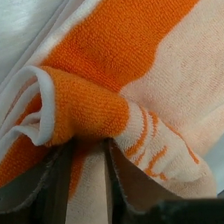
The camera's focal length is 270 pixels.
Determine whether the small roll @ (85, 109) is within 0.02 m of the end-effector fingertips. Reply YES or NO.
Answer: NO
